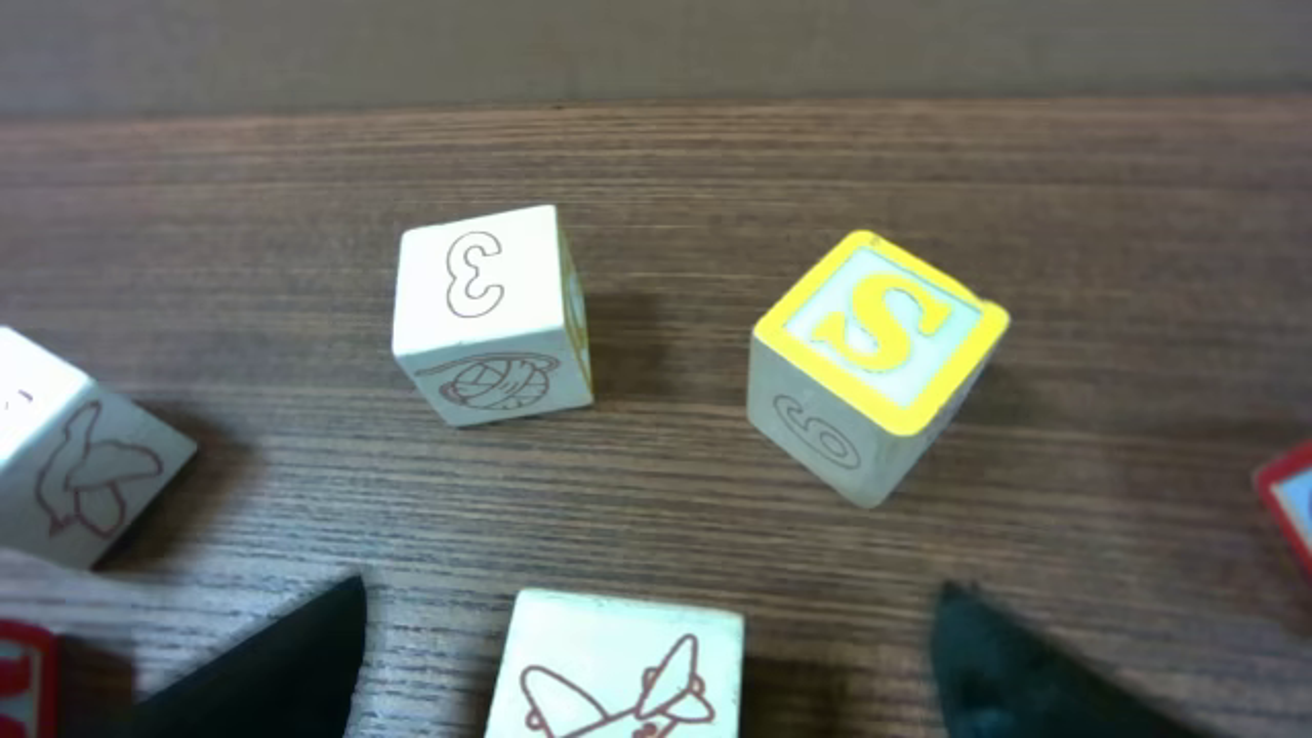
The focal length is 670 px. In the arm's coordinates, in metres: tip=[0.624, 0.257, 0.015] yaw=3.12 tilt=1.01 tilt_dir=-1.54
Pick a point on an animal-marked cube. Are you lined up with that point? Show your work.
Animal-marked cube: at (876, 337)
Spot straight below the gripper: (648, 612)
Gap right in the image ~ 0.036 m
Gap up in the image ~ 0.038 m
Image right, in the arm's axes = (cos(yaw), sin(yaw)) = (cos(3.12), sin(3.12)) = (-1.000, 0.022)
Image up, in the arm's axes = (-sin(yaw), cos(yaw)) = (-0.022, -1.000)
Move = gap right * image right + gap up * image up = 0.036 * (-1.000, 0.022) + 0.038 * (-0.022, -1.000) = (-0.037, -0.037) m
Target = tip + move = (0.624, 0.257) + (-0.037, -0.037) = (0.587, 0.220) m
Distance to move = sqrt((-0.037)**2 + (-0.037)**2) = 0.052 m
Lined up (within 0.02 m)? 0.052 >= 0.02, so no
